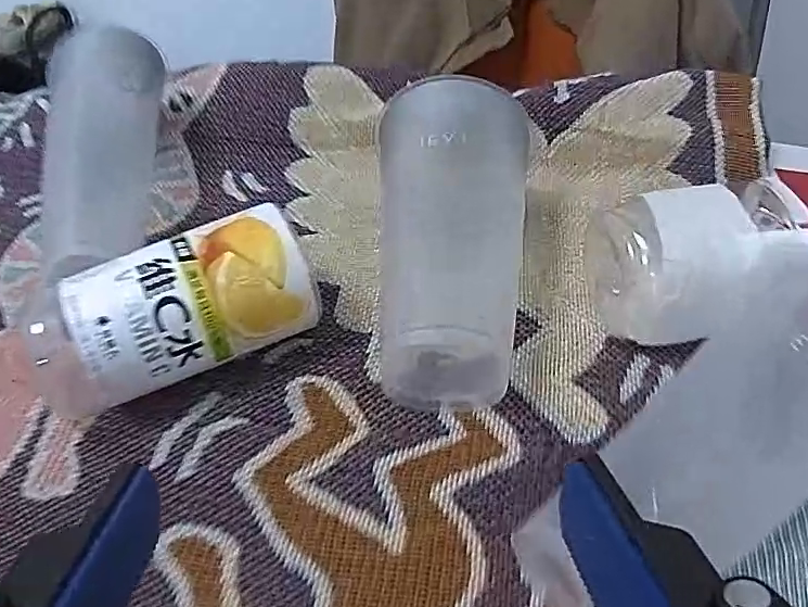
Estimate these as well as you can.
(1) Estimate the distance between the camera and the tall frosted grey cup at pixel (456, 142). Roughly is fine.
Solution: 312mm
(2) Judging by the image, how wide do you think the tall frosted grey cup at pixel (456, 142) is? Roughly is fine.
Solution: 63mm
